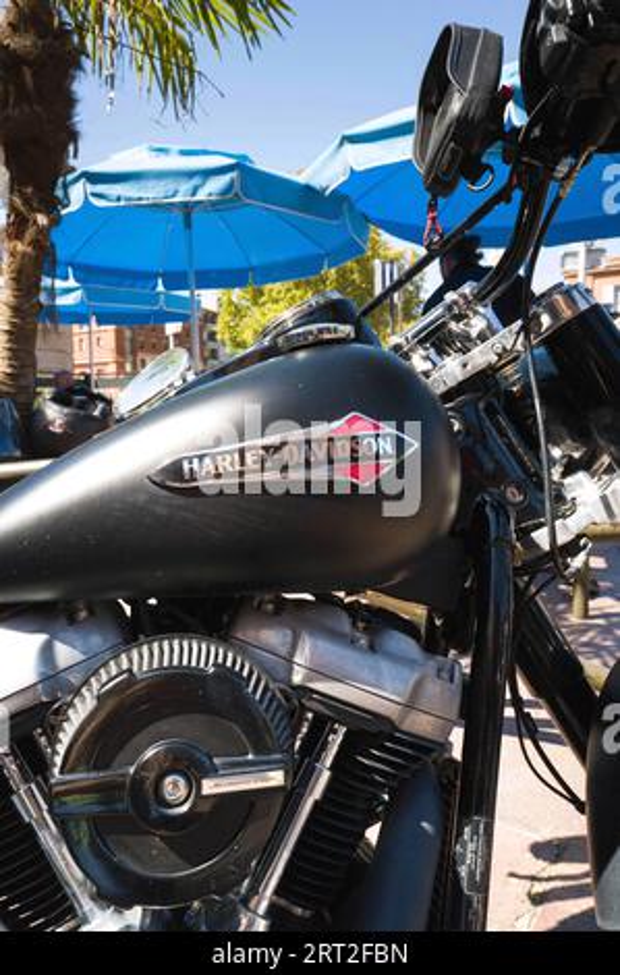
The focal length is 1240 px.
Measure the harley-davidson emblem near <297, 457> for me, longest side. Use a full sentence. -> A ruler laid along the harley-davidson emblem near <297, 457> would read about 0.187m.
need width of the chrome air cleaner cover near <171, 770>
Use a full sentence. -> Measured across, the chrome air cleaner cover near <171, 770> comes to 0.191m.
